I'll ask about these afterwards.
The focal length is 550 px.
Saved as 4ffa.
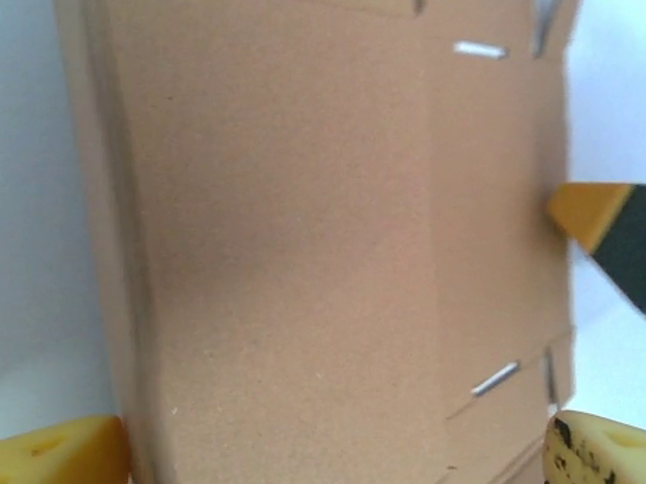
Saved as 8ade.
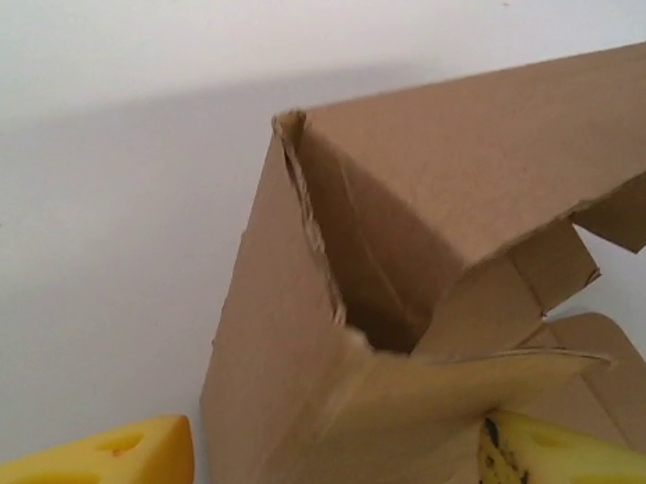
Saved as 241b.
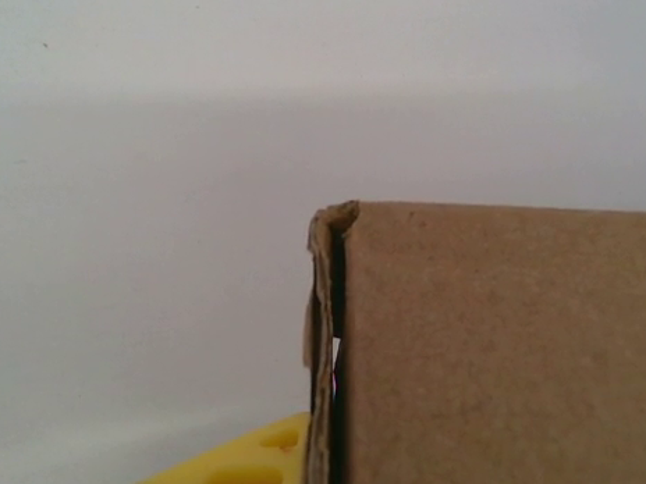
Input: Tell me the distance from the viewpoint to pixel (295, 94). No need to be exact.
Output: 0.28m.
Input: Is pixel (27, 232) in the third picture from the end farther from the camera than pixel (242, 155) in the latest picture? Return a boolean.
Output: False
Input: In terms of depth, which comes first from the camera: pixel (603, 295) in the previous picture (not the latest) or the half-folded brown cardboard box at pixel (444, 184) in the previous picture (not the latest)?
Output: The half-folded brown cardboard box at pixel (444, 184) in the previous picture (not the latest).
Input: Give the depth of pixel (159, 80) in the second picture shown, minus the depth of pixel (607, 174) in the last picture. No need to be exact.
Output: -0.10m.
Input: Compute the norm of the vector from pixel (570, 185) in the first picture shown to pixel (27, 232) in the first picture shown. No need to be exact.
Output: 0.24m.
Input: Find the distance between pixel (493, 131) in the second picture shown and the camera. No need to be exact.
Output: 0.09m.
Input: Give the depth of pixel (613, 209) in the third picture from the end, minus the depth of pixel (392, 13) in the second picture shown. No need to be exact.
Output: -0.06m.
